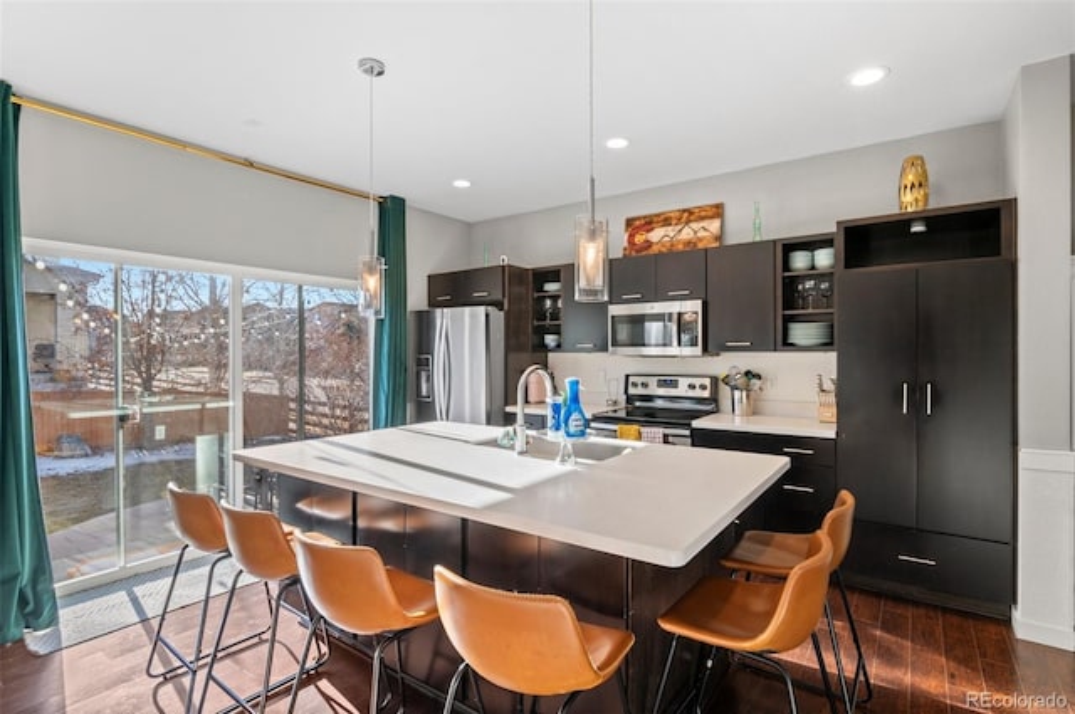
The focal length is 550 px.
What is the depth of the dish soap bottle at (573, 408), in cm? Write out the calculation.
Edges: (575, 377), (575, 440)
True span ~ 26.4 cm
Apparent span = 440 - 377 = 63 px
Distance = focal length * true span / apparent span = 550 * 26.4 / 63 = 230.5 cm
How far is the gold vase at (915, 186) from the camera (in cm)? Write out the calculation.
Edges: (913, 154), (913, 212)
True span ~ 33.9 cm
Apparent span = 212 - 154 = 58 px
Distance = focal length * true span / apparent span = 550 * 33.9 / 58 = 321.5 cm
